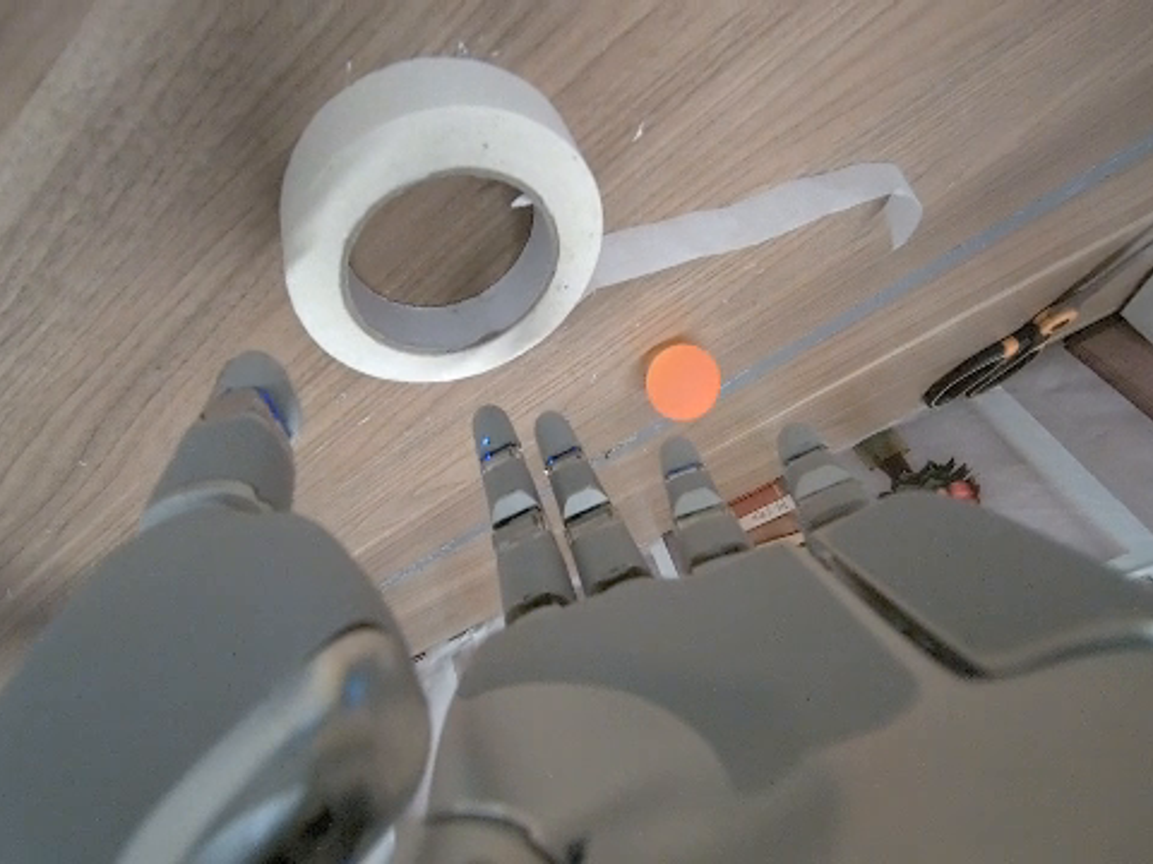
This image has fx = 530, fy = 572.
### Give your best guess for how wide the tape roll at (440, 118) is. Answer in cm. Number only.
10.8

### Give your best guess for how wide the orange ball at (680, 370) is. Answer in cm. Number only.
4.1

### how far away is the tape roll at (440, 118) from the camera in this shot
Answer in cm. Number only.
15.1

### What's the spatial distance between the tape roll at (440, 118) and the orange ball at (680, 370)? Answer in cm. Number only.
20.9

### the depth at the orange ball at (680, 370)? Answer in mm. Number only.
316

